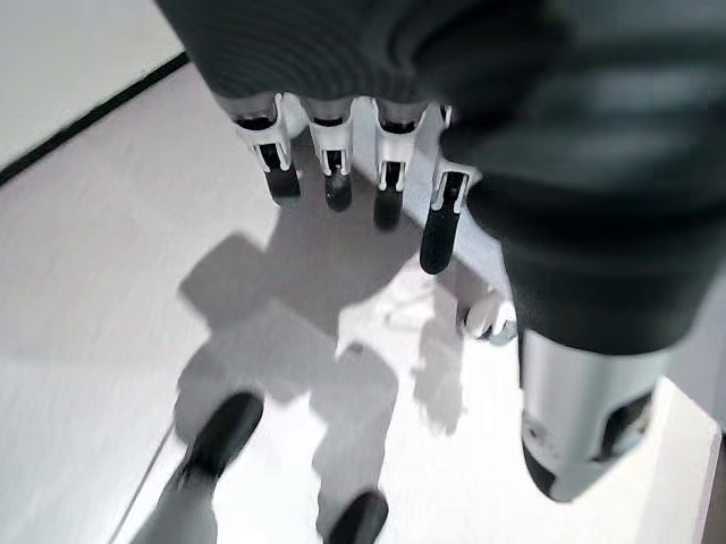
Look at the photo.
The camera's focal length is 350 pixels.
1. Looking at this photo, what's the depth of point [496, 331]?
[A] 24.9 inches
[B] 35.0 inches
A
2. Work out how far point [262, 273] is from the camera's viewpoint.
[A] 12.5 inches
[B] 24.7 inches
B
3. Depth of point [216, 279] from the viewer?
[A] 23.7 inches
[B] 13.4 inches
A
